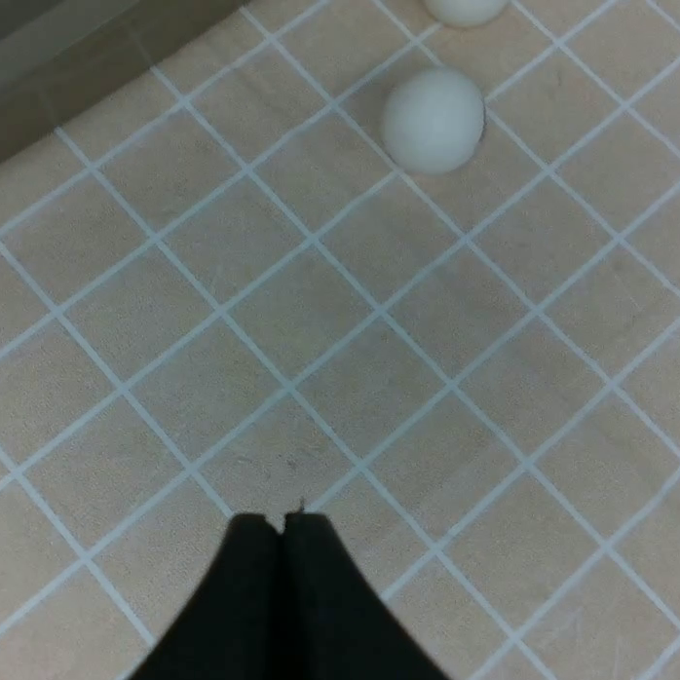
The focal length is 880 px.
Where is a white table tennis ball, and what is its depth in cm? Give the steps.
Position in the image: (435, 108)
Endpoints: (433, 68), (433, 173)
Apparent size = 173 - 68 = 105 px
True size ≈ 3.9 cm
Depth = focal length · true size / apparent size = 880 · 3.9 / 105 = 32.7 cm
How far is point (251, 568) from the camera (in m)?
0.10
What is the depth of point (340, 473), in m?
0.32
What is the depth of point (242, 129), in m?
0.36
